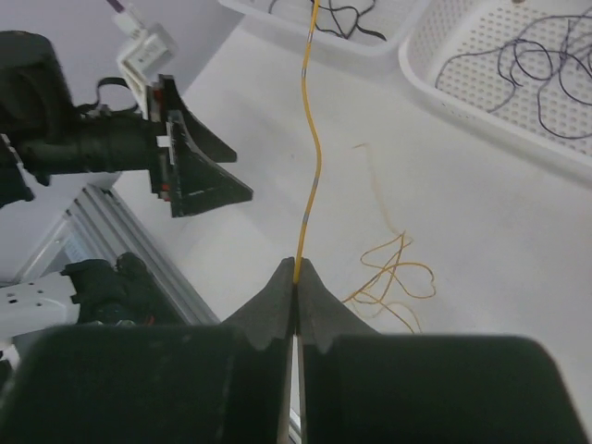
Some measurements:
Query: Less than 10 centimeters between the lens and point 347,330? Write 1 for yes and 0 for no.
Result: 1
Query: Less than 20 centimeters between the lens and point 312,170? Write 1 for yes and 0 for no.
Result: 0
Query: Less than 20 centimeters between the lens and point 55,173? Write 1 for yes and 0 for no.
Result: 0
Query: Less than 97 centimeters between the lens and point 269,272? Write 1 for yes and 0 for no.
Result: 1
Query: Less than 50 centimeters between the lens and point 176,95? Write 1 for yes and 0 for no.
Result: 1
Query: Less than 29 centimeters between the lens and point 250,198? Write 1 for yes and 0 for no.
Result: 0
